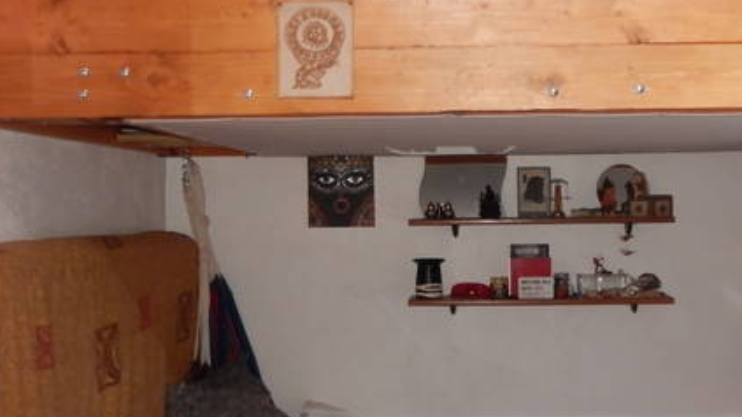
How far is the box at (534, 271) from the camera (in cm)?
357.9
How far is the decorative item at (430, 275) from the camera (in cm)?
374.8
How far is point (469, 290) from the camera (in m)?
3.707
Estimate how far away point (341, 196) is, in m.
3.689
